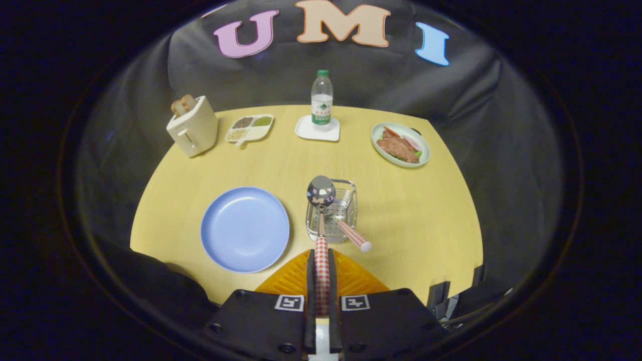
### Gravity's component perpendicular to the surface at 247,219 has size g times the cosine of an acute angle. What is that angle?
4 deg

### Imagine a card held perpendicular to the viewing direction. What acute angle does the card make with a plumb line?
57 deg

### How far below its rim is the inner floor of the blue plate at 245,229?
22 millimetres

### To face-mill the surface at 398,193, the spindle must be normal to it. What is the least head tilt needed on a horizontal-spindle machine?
90 deg

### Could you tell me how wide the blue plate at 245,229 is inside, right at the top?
197 millimetres

